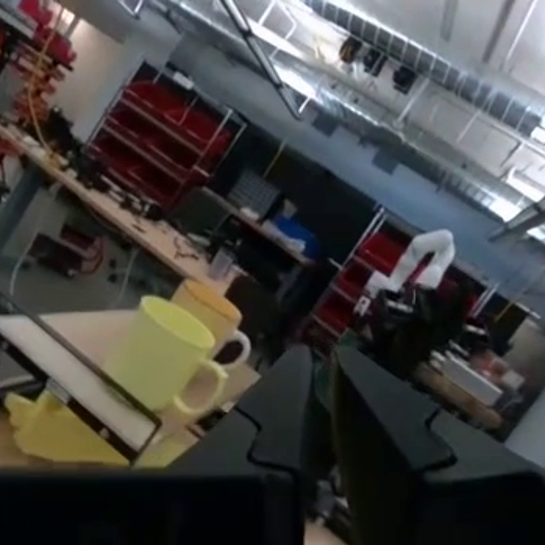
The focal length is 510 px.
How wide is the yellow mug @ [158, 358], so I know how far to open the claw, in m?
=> ~0.110 metres
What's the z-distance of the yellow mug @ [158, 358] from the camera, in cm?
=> ~48.0 centimetres
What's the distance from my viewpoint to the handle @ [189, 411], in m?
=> ~0.508 metres
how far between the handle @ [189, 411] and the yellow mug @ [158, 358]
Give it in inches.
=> ~2.7 inches
